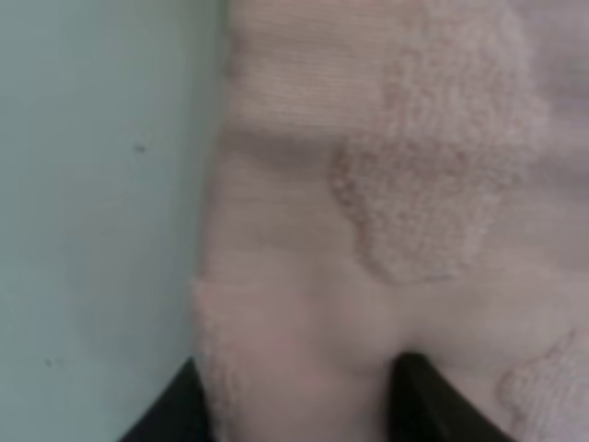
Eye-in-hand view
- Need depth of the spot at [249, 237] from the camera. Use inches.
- Approximately 4.0 in.
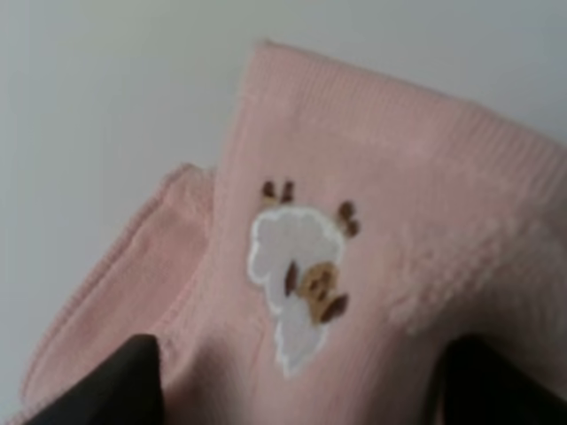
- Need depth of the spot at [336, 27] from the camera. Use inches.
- Approximately 6.9 in.
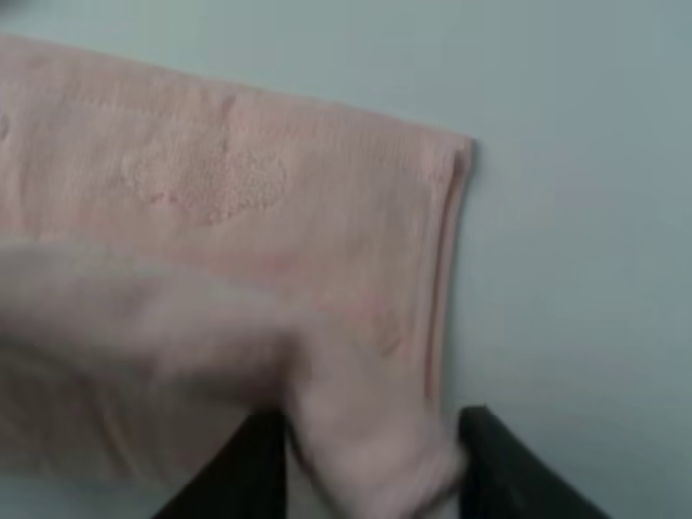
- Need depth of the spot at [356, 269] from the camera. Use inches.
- Approximately 8.4 in.
